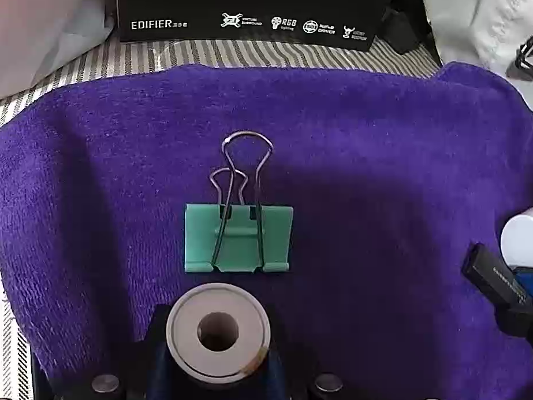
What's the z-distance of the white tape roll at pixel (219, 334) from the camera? Approximately 10.7 cm.
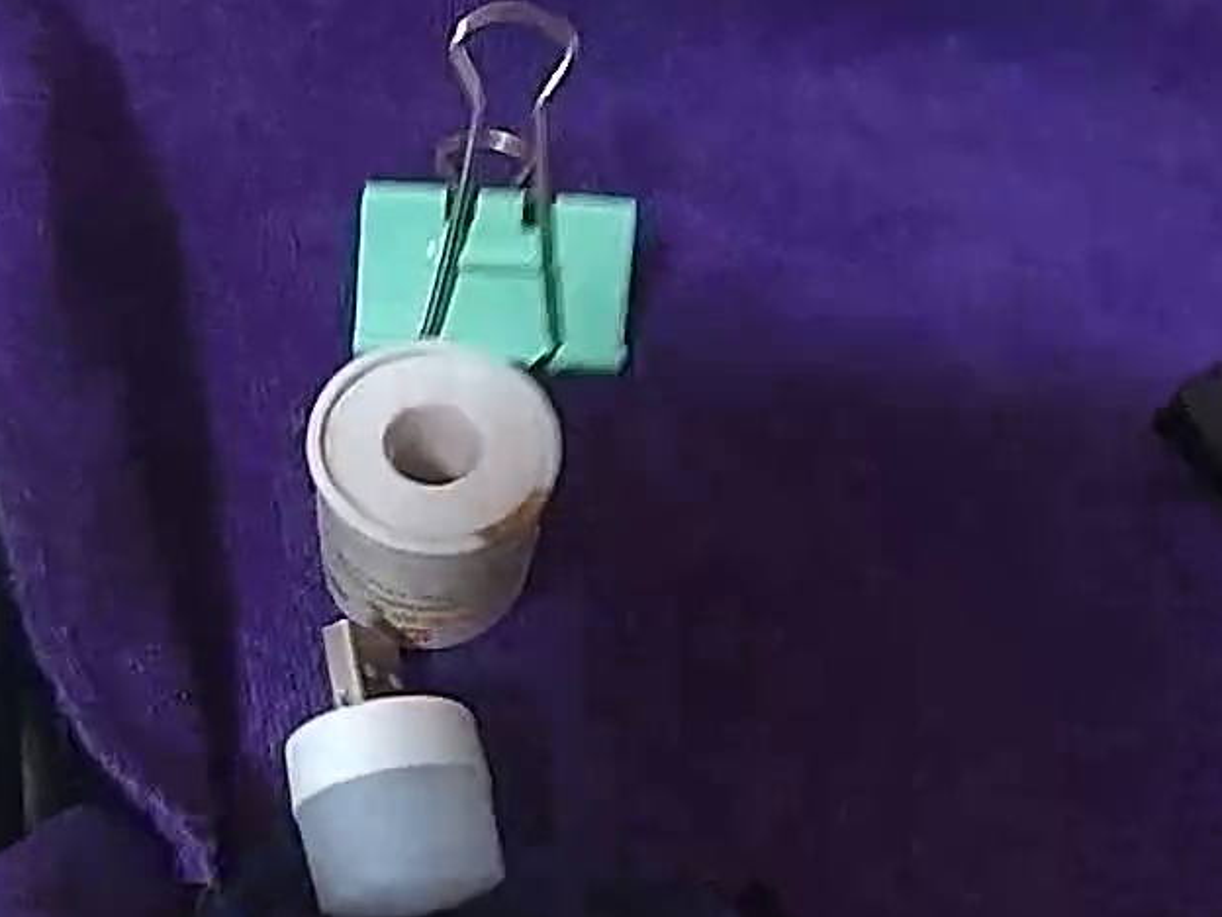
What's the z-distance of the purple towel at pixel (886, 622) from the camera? Approximately 17.1 cm.
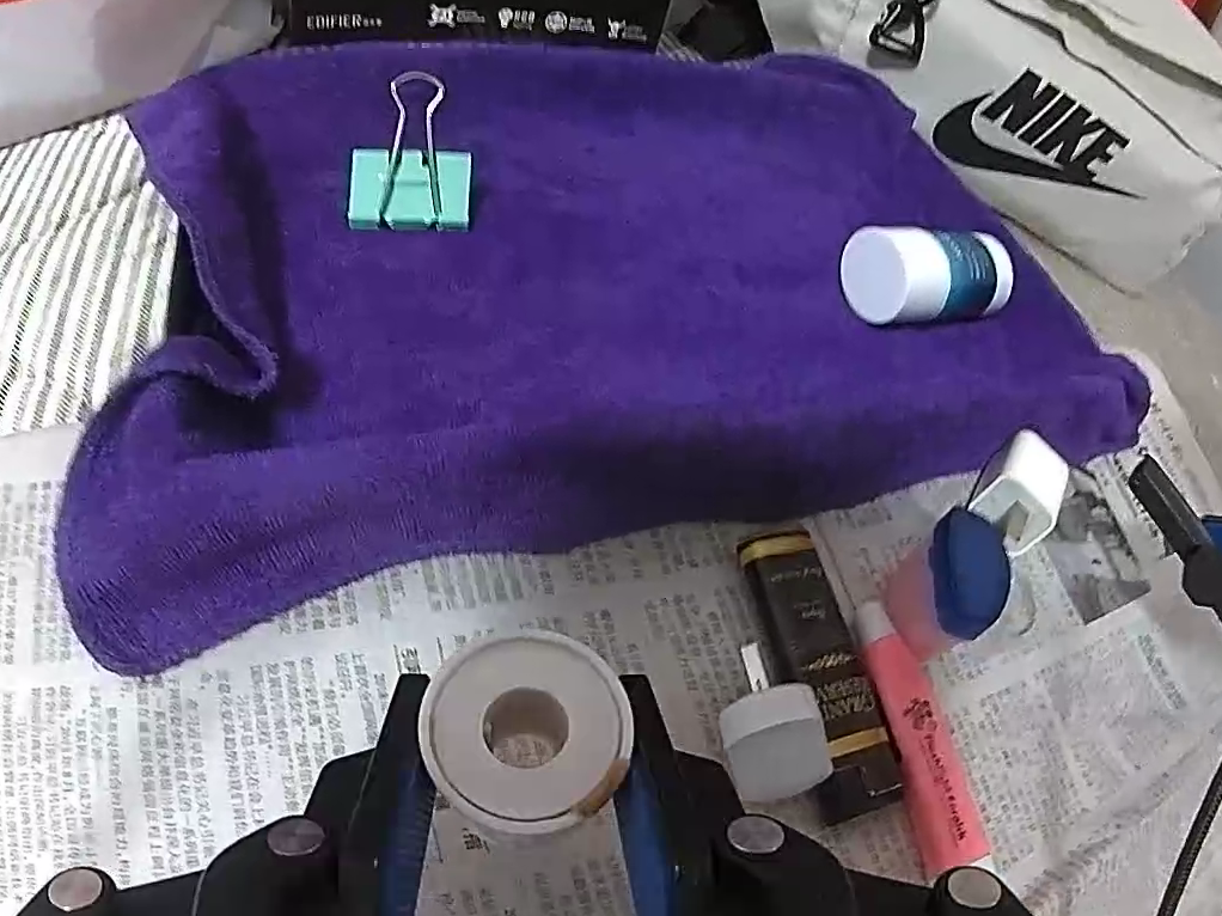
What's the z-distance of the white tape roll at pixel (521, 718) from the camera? Approximately 10.4 cm.
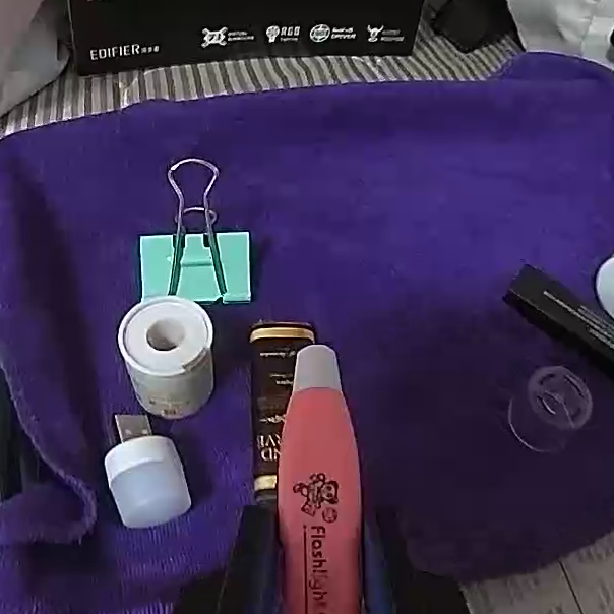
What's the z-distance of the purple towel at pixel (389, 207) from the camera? Approximately 27.5 cm.
